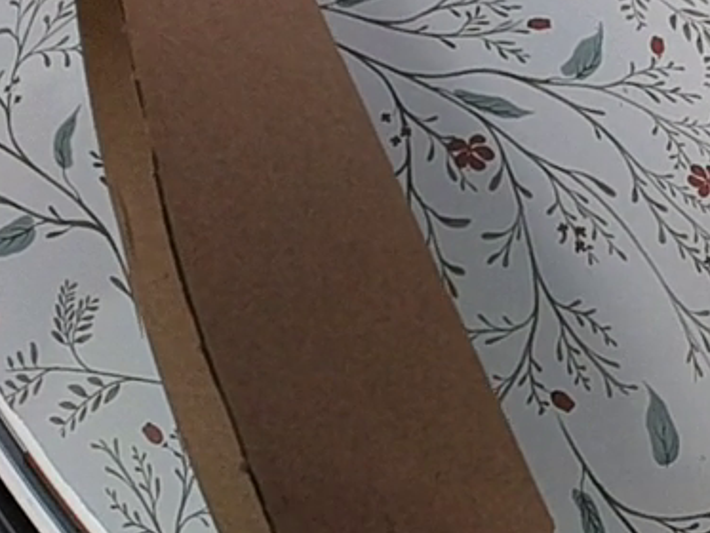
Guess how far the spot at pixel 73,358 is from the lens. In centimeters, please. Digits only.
22.2
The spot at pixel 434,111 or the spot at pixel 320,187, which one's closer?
spot at pixel 320,187
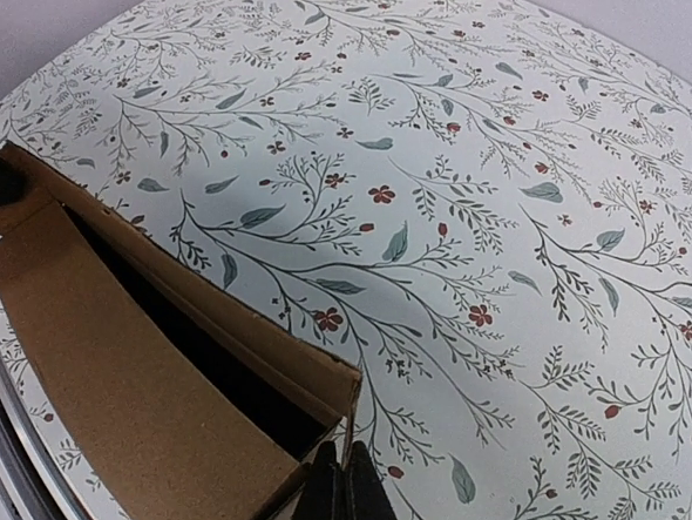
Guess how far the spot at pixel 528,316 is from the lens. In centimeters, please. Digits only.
22.1
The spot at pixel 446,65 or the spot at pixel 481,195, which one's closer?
spot at pixel 481,195
